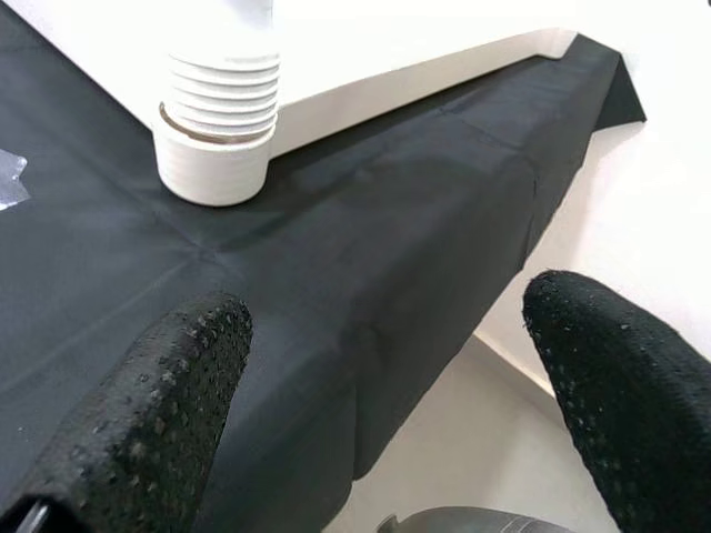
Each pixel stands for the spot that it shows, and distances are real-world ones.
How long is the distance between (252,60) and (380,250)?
3.89 inches

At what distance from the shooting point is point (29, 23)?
0.258 meters

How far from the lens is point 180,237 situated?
186 mm

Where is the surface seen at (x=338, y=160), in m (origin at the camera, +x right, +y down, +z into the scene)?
(-0.012, -0.061, 0.259)

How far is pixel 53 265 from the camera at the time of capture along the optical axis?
16.2cm

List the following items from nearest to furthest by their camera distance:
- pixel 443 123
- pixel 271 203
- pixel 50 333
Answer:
pixel 50 333, pixel 271 203, pixel 443 123

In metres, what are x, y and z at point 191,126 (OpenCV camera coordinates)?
(-0.071, -0.060, 0.189)

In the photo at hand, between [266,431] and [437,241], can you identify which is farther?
[437,241]

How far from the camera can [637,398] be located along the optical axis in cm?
6.8

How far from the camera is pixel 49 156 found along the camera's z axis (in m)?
0.196

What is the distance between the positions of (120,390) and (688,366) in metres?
0.081

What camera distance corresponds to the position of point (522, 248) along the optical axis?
1.280 ft

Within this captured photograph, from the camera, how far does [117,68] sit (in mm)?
242

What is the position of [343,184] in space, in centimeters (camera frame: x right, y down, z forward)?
(-0.9, -4.5, 24.4)

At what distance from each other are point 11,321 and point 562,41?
593mm

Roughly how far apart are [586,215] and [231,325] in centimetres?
82.3

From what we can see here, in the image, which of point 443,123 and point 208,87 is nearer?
point 208,87

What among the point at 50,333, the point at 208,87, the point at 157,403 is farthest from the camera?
the point at 208,87

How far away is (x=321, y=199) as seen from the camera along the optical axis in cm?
22.9

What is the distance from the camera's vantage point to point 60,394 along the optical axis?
134 mm

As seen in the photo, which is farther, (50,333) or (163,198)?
(163,198)

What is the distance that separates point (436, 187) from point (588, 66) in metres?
0.419

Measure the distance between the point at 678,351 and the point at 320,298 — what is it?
0.441ft
